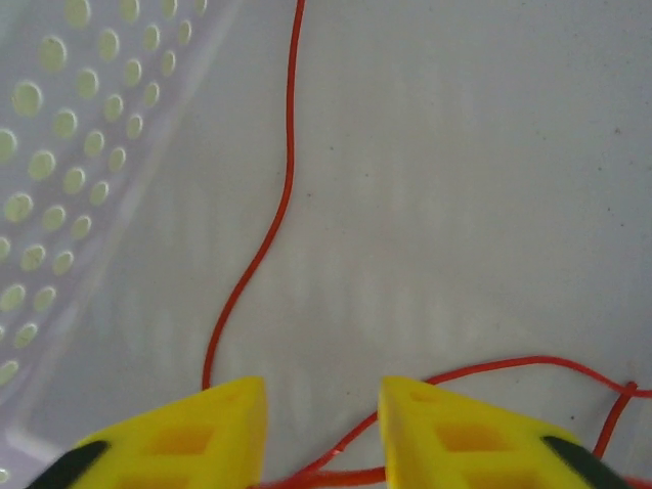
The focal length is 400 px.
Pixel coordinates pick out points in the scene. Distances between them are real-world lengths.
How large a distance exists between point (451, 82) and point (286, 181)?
87 millimetres

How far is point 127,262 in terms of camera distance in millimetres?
168

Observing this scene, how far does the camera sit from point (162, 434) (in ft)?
0.23

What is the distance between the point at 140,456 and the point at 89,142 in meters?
0.12

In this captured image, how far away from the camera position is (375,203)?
173mm

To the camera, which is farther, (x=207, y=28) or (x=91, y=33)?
(x=207, y=28)

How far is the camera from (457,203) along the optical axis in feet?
0.57

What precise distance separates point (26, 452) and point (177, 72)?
0.547 ft

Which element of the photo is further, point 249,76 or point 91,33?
point 249,76

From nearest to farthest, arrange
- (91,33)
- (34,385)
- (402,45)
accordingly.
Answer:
1. (91,33)
2. (34,385)
3. (402,45)

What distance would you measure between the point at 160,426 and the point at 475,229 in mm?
143

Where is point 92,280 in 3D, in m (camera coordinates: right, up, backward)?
(-0.097, -0.015, -0.164)

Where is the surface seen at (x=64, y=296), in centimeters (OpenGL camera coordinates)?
(-10.3, -2.0, -15.5)

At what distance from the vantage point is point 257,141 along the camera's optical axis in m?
0.17

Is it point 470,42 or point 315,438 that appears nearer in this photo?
point 315,438

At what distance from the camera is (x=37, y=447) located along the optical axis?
0.517ft

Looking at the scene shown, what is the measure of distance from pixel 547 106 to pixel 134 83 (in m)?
0.17

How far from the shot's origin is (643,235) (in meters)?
0.17

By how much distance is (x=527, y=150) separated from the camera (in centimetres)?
17.6

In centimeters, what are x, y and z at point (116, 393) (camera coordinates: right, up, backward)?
(-8.6, -6.1, -16.1)

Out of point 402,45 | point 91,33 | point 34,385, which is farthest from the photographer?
point 402,45

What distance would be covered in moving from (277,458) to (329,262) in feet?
0.27

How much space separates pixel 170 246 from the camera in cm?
16.9
